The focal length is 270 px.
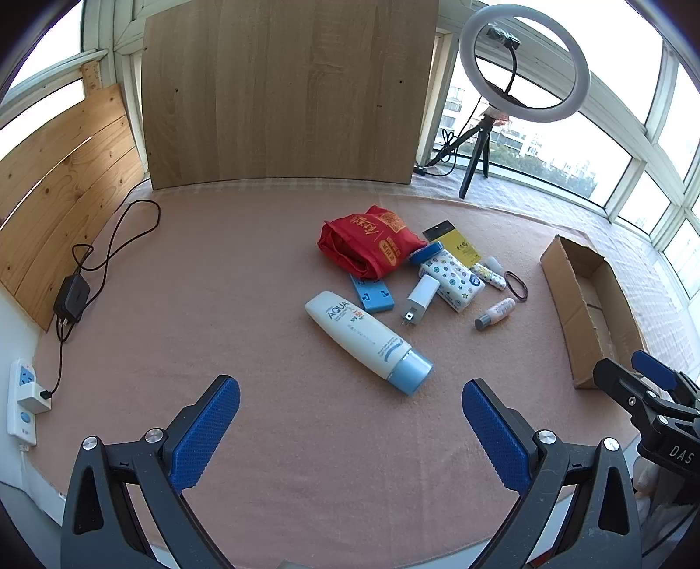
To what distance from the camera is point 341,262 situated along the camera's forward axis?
328mm

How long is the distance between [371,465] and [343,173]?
47.6 cm

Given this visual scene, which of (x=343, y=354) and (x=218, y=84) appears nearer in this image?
(x=343, y=354)

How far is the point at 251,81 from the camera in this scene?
1.088 feet

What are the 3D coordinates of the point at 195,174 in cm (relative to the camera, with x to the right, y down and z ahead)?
(-31.4, -24.9, 43.6)

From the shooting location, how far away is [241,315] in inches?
11.31

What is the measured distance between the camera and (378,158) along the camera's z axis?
461mm

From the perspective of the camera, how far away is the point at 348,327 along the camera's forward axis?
0.869ft

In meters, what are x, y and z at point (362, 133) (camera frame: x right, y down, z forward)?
(0.019, -0.301, 0.425)

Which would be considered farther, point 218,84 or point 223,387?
point 218,84

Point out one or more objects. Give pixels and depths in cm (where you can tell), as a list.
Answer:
- white sunscreen tube [363,337]: 25.8 cm
- wall socket strip [22,394]
- worktop [219,307]: 29.0 cm

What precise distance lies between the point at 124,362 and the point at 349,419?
26.8cm

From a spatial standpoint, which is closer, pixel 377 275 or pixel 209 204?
pixel 377 275

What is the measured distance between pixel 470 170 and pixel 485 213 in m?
0.10

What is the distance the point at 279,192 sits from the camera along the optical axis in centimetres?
44.1

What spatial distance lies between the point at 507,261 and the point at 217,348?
443mm

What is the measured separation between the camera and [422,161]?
22.10 inches

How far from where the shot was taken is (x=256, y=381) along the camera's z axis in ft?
0.81
